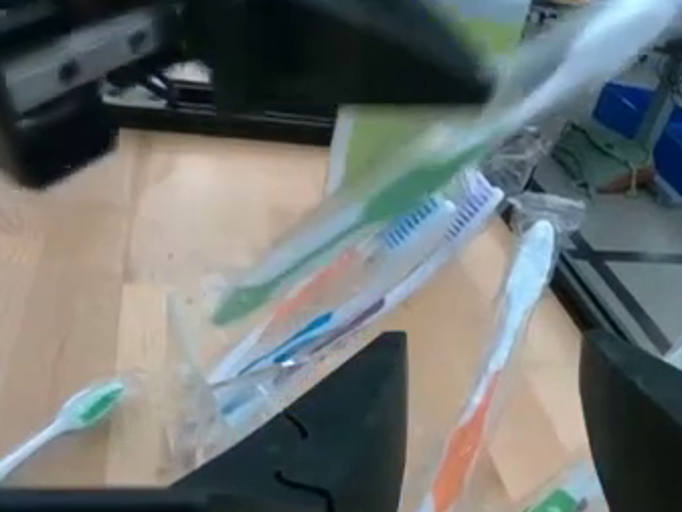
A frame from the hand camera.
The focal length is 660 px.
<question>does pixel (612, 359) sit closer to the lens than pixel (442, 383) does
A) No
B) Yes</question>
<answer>B</answer>
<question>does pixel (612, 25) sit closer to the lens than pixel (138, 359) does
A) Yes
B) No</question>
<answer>A</answer>
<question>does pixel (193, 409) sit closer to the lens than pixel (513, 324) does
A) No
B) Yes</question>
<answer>A</answer>
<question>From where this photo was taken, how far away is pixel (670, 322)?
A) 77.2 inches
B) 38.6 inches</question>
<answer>A</answer>
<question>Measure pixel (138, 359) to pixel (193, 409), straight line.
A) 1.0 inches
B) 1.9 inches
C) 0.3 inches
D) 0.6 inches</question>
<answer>B</answer>
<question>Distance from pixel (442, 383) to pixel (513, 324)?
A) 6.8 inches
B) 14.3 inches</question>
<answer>A</answer>
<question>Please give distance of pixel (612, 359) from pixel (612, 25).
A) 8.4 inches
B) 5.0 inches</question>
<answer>B</answer>
